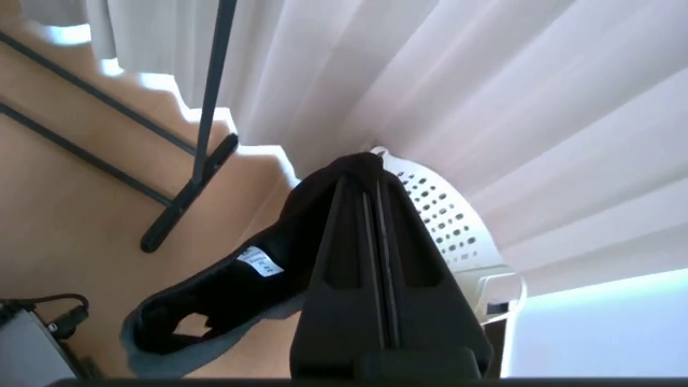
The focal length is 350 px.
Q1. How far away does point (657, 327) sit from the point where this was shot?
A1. ~74.6 cm

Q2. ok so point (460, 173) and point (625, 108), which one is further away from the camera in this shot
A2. point (460, 173)

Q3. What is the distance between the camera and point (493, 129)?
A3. ~72.5 cm

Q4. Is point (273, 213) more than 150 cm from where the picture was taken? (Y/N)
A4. N

